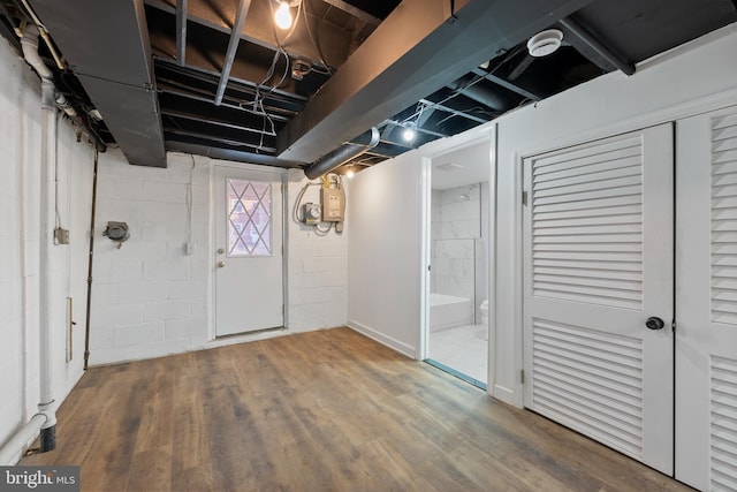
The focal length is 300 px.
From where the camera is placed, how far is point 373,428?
76.9 inches

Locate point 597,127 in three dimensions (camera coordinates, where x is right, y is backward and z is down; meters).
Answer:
(1.33, -1.76, -0.69)

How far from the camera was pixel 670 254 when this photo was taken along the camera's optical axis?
1523 mm

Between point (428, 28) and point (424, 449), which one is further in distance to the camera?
point (424, 449)

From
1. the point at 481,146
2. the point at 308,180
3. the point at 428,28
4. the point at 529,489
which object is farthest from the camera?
the point at 308,180

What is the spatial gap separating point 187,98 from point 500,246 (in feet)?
8.85

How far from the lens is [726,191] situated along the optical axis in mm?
1377

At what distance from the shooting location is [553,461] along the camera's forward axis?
5.37ft

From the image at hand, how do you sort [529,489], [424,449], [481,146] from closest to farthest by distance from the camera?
1. [529,489]
2. [424,449]
3. [481,146]

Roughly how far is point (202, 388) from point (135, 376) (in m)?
0.75

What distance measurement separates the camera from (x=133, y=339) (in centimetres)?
305

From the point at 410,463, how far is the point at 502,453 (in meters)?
0.53

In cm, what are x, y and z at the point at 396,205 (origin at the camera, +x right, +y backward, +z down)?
(31, -336, -45)

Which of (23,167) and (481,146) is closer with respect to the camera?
(23,167)

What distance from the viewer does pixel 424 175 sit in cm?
304

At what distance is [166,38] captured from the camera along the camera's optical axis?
1632mm

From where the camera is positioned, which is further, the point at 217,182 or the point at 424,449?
the point at 217,182

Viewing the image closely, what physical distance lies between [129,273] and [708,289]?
14.2 ft

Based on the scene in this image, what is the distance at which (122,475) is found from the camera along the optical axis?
1.56m

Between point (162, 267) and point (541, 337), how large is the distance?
3559 mm

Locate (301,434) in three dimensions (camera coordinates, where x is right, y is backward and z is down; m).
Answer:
(-0.42, -1.89, 1.18)

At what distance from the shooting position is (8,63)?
1.53 m

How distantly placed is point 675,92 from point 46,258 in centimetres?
353
